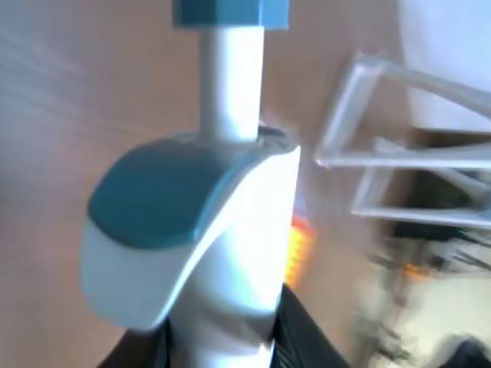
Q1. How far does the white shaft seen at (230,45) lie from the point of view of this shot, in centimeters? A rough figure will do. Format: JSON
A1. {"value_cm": 6}

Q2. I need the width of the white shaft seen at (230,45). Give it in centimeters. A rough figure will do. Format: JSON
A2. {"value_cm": 1}

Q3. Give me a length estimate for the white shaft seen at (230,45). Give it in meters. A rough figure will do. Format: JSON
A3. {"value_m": 0.02}

